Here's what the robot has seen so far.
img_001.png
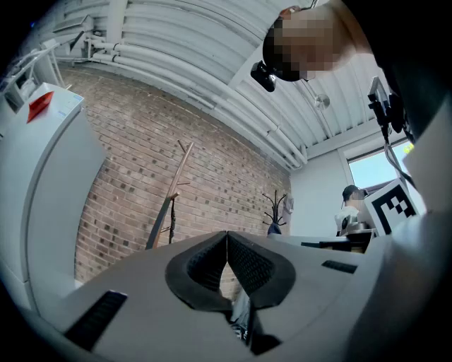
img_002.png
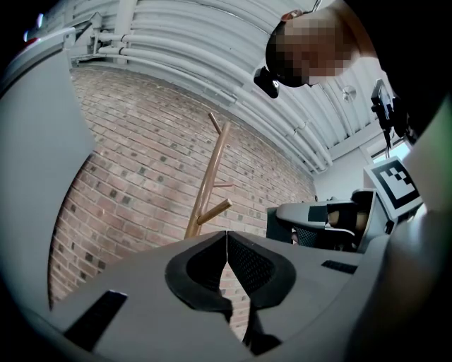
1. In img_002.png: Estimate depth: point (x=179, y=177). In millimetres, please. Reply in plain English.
Roughly 572 mm from the viewpoint.
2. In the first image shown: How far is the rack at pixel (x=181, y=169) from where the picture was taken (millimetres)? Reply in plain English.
598 mm or so.
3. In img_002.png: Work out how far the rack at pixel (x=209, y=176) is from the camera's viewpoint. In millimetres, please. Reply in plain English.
280 mm from the camera.
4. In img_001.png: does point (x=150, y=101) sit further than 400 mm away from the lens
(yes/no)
yes
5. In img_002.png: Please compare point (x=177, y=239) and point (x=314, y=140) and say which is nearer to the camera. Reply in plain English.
Point (x=177, y=239), by the look of it.
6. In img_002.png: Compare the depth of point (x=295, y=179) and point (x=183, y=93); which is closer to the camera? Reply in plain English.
Point (x=183, y=93), I think.
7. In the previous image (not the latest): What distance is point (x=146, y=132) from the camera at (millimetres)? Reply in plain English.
815 mm from the camera.
